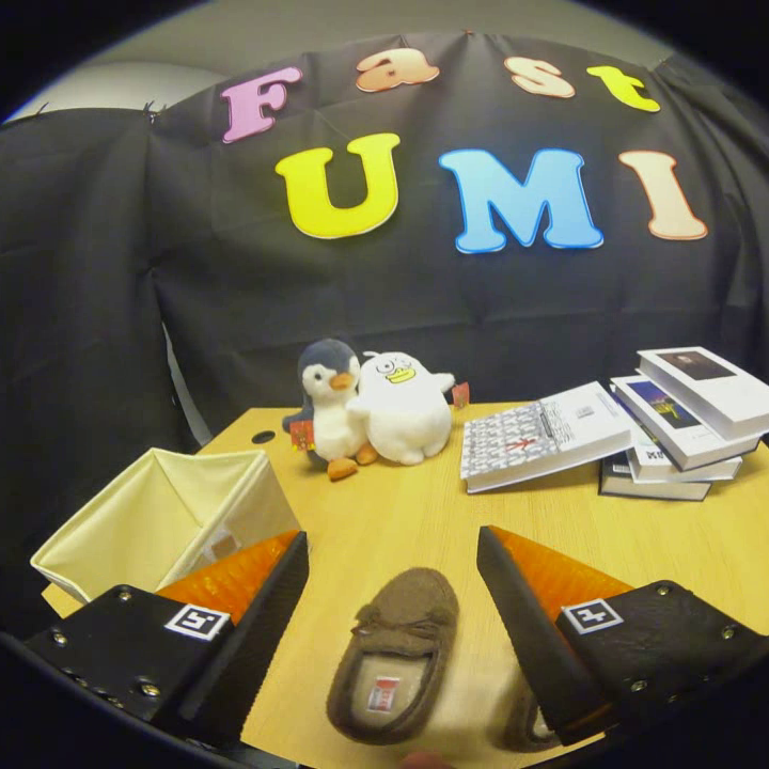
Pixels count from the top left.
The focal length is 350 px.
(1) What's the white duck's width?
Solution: 161 mm
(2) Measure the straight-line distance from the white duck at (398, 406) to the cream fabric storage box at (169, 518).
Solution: 393 mm
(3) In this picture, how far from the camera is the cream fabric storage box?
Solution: 388 mm
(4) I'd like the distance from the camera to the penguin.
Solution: 548 mm
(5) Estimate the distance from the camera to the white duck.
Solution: 536 mm
